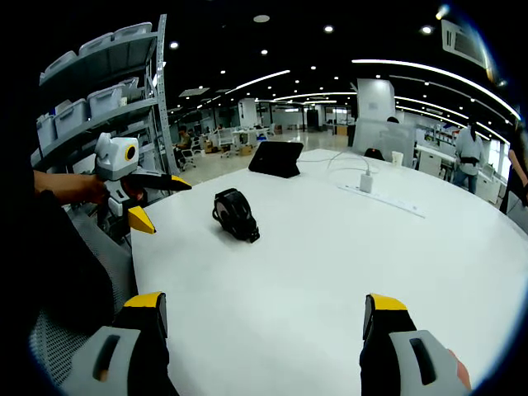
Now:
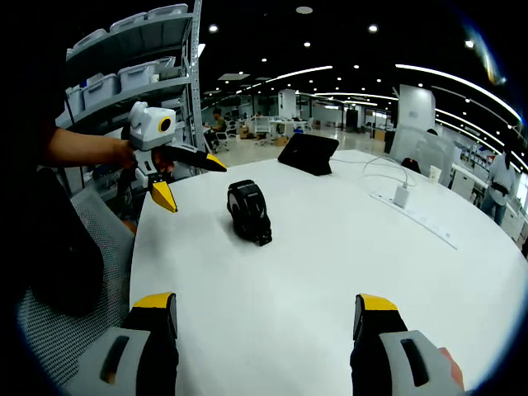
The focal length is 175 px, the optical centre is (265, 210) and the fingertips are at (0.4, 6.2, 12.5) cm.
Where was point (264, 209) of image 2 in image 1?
[249, 211]
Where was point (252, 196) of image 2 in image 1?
[237, 201]
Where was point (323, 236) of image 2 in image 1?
[303, 227]
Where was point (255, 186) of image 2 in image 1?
[238, 193]
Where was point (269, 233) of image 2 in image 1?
[257, 231]
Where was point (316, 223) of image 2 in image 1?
[295, 217]
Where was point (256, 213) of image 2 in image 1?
[244, 215]
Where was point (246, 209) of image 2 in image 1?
[234, 213]
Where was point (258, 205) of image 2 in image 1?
[245, 208]
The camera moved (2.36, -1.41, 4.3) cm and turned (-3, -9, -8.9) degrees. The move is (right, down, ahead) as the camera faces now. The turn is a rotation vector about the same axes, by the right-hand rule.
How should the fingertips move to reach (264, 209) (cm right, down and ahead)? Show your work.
Same point in image 1: (249, 211)
Lens distortion: small
With the camera's turn undone = (249, 211) rotated by (3, 9, 8.9) degrees = (277, 202)
Shift in x = 277 - 264 = 13 px
Pixels from centre = 277 - 265 = 12 px
Depth = (focal length * move right - pixels from centre * move ahead) / shift = (175 * 2.36 - 12 * 4.3) / 13 = (413 - 51.6) / 13 = 361.4 / 13 = 27.8 cm
Right of the camera = (x - centre x) * depth / focal length = (264 - 265) * 27.8 / 175 = -0.2 cm
Down from the camera = (y - centre y) * depth / focal length = (209 - 210) * 27.8 / 175 = -0.2 cm
From the fingertips = (right, down, depth) - fingertips = (-0.2, -0.2, 27.8) - (0.4, 6.2, 12.5) = (-0.6, -6.4, 15.3) cm
Between the fingers? no
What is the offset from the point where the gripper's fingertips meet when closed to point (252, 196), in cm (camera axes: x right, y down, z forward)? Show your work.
Same point in image 1: (237, 201)
Lens distortion: small
With the camera's turn undone = (237, 201) rotated by (3, 9, 8.9) degrees = (267, 190)
Shift in x = 267 - 252 = 15 px
Pixels from centre = 267 - 265 = 2 px
Depth = (focal length * move right - pixels from centre * move ahead) / shift = (175 * 2.36 - 2 * 4.3) / 15 = (413 - 8.6) / 15 = 404.4 / 15 = 27.0 cm
Right of the camera: about -2.2 cm
Down from the camera: about -2.1 cm
From the fingertips = (right, down, depth) - fingertips = (-2.2, -2.1, 27.0) - (0.4, 6.2, 12.5) = (-2.6, -8.3, 14.5) cm
Between the fingers? no
